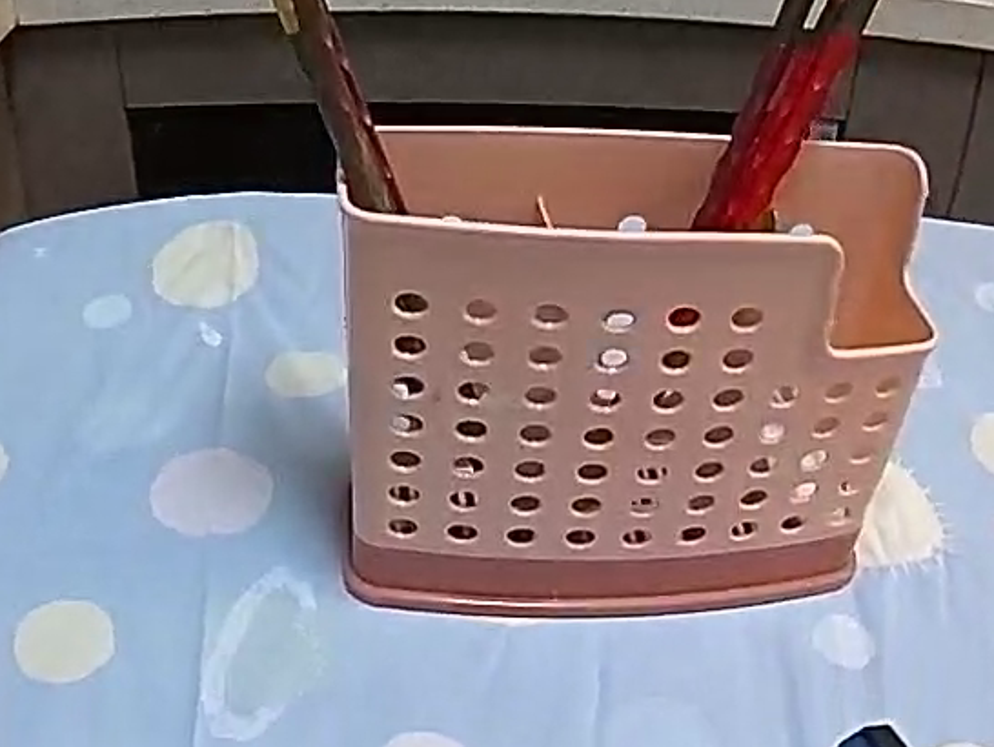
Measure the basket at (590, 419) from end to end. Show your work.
Physical size ≈ 15.8 cm
Endpoints: (639, 133), (639, 613)
Apparent size = 613 - 133 = 480 px
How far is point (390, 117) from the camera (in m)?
0.862
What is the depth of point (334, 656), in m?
0.353
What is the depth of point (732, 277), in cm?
28.7
